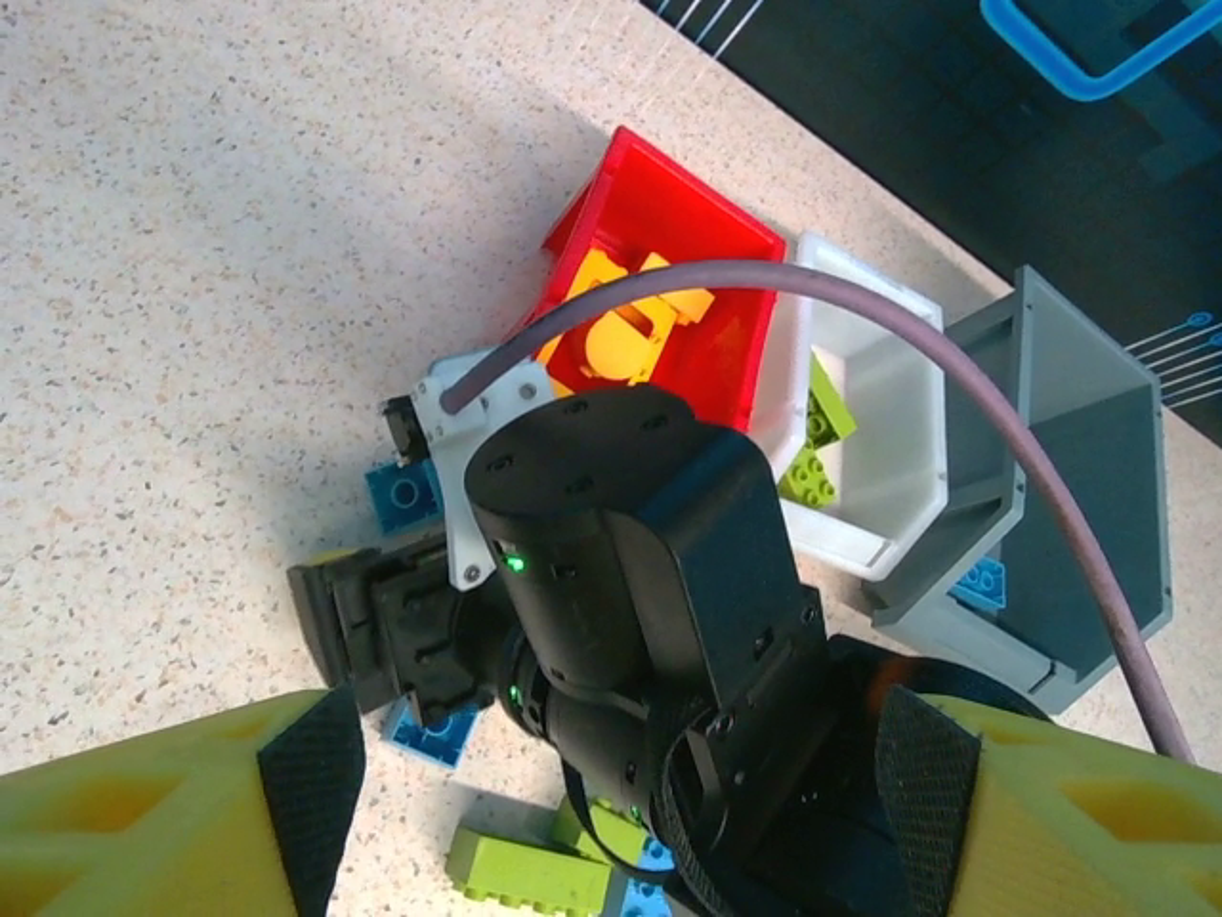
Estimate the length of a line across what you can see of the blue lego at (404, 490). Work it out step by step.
Actual span ~ 2.8 cm
Endpoints: (396, 465), (415, 523)
Apparent span = sqrt((415 - 396)**2 + (523 - 465)**2) = 61 px
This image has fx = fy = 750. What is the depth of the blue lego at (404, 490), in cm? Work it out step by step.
Distance = focal length * actual span / apparent span = 750 * 2.8 / 61 = 34.4 cm
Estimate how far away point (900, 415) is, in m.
0.481
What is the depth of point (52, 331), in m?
0.310
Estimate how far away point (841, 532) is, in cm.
43.7
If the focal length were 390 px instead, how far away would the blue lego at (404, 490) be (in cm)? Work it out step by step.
Distance = focal length * actual span / apparent span = 390 * 2.8 / 61 = 17.9 cm
